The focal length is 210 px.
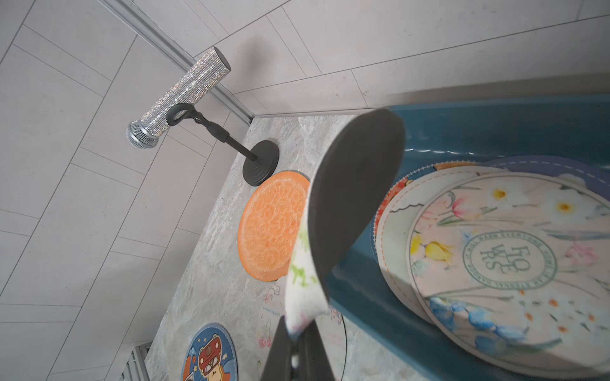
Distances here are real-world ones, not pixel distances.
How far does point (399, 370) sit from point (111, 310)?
0.716 m

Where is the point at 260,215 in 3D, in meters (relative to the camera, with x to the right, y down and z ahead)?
(-0.083, 0.032, 0.484)

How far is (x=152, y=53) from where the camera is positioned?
1.698ft

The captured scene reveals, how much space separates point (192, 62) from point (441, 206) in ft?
2.079

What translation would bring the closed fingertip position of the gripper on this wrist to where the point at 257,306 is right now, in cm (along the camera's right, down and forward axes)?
(-7.6, 14.1, 31.6)

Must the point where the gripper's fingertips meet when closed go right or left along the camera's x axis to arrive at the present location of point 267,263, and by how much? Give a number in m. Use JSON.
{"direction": "left", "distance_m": 0.057}

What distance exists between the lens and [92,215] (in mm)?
515

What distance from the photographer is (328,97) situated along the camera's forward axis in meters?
0.448

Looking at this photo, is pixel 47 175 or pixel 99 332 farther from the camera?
pixel 99 332

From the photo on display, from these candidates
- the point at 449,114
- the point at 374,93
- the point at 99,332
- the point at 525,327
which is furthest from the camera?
the point at 99,332

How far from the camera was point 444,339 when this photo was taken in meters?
0.227

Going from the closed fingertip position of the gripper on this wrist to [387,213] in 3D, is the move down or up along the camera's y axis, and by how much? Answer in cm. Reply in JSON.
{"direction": "up", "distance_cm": 3.3}

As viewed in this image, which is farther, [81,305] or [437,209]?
[81,305]

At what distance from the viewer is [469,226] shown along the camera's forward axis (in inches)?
9.25

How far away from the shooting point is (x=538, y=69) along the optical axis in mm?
240

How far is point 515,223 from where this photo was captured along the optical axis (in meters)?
0.214

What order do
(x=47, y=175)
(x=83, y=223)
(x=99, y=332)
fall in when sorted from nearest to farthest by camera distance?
(x=47, y=175)
(x=83, y=223)
(x=99, y=332)

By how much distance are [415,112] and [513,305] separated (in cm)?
21.1

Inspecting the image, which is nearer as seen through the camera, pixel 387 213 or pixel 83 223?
pixel 387 213

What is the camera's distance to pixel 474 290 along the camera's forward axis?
0.217m

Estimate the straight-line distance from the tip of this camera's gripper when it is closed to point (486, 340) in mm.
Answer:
225

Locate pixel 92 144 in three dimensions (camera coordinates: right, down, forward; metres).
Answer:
(-0.465, -0.118, 0.487)

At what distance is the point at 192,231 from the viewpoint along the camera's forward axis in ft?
2.226

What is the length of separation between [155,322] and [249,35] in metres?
0.779

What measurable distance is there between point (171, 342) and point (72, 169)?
0.444 m

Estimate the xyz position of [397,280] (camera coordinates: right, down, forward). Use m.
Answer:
(0.127, 0.094, 0.268)

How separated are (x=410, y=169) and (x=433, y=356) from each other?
209 millimetres
